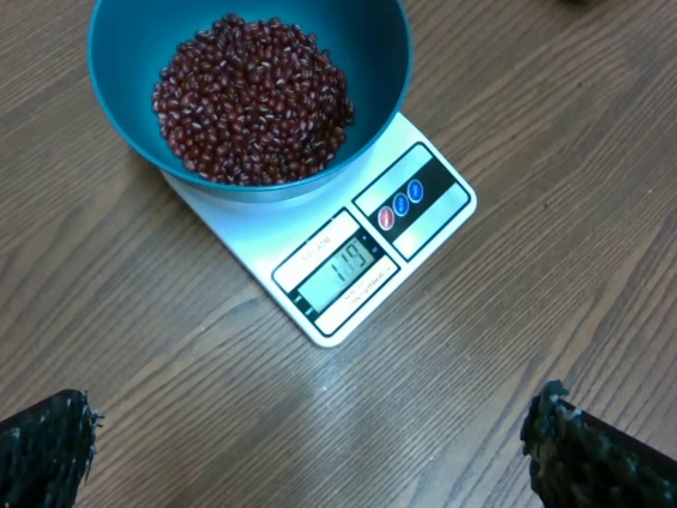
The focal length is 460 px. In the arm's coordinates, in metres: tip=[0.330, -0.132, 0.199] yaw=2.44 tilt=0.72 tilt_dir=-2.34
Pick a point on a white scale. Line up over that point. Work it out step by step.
White scale: at (332, 246)
Spot straight below the gripper: (296, 393)
Offset right in the picture: about 0.022 m
Offset up in the picture: about 0.092 m
Picture right, in the arm's axes = (cos(yaw), sin(yaw)) = (cos(2.44), sin(2.44)) = (-0.764, 0.645)
Picture up, in the arm's axes = (-sin(yaw), cos(yaw)) = (-0.645, -0.764)
Move = offset right * picture right + offset up * picture up = 0.022 * (-0.764, 0.645) + 0.092 * (-0.645, -0.764) = (-0.076, -0.056) m
New position = tip + move = (0.330, -0.132) + (-0.076, -0.056) = (0.254, -0.188) m
Length of the move = sqrt((-0.076)^2 + (-0.056)^2) = 0.094 m
Lined up before moving (within 0.02 m)? 0.094 >= 0.02, so no
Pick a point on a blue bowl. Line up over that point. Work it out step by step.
Blue bowl: at (140, 27)
Spot straight below the gripper: (296, 393)
Offset right in the picture: about -0.095 m
Offset up in the picture: about 0.205 m
Picture right, in the arm's axes = (cos(yaw), sin(yaw)) = (cos(2.44), sin(2.44)) = (-0.764, 0.645)
Picture up, in the arm's axes = (-sin(yaw), cos(yaw)) = (-0.645, -0.764)
Move = offset right * picture right + offset up * picture up = -0.095 * (-0.764, 0.645) + 0.205 * (-0.645, -0.764) = (-0.060, -0.218) m
New position = tip + move = (0.330, -0.132) + (-0.060, -0.218) = (0.270, -0.350) m
Length of the move = sqrt((-0.060)^2 + (-0.218)^2) = 0.226 m
Lined up before moving (within 0.02 m)? 0.226 >= 0.02, so no
